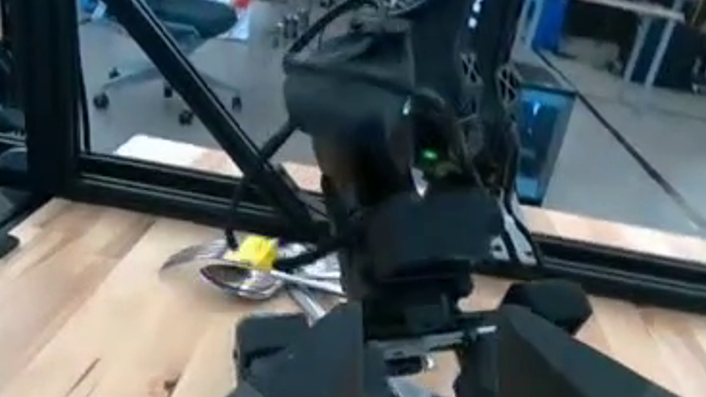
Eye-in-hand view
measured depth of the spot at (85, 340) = 39.4cm.
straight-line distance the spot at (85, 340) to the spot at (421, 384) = 21.6cm.
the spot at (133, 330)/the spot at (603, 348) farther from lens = The spot at (603, 348).
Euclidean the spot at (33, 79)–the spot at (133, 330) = 24.4cm.
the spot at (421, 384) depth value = 40.3cm.
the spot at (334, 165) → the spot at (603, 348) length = 29.0cm.
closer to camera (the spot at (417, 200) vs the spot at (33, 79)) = The spot at (417, 200).
